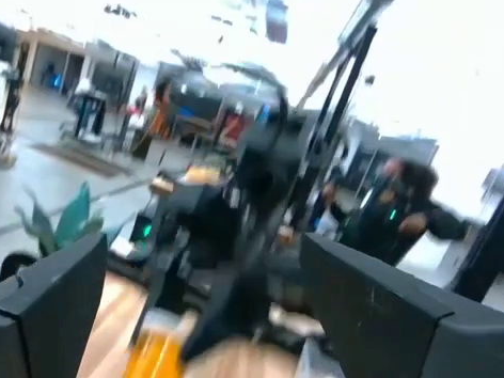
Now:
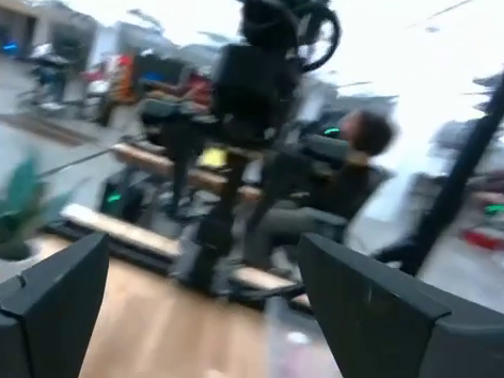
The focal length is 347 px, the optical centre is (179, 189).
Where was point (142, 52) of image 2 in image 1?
[180, 90]
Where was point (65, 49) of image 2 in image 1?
[107, 86]
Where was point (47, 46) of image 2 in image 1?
[91, 82]
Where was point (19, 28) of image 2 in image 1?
[67, 65]
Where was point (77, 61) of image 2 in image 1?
[117, 97]
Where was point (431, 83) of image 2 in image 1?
[477, 124]
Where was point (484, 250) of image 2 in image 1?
out of view
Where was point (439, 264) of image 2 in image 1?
hidden
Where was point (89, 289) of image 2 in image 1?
on the gripper
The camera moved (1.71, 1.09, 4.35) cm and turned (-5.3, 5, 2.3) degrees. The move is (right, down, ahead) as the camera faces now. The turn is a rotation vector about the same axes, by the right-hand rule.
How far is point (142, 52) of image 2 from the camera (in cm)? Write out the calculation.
In image 1: (180, 90)
Lens distortion: small
Without the rotation = (180, 90) rotated by (5.3, -5, -2.3) degrees = (144, 54)
Parallax in x = 144 − 142 = 2 px, too small to triangulate
Depth by eye ≈ 481.5 cm
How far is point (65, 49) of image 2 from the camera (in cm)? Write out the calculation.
In image 1: (107, 86)
Lens distortion: small
Without the rotation = (107, 86) rotated by (5.3, -5, -2.3) degrees = (67, 51)
Parallax in x = 67 − 65 = 2 px, too small to triangulate
Depth by eye ≈ 505.3 cm
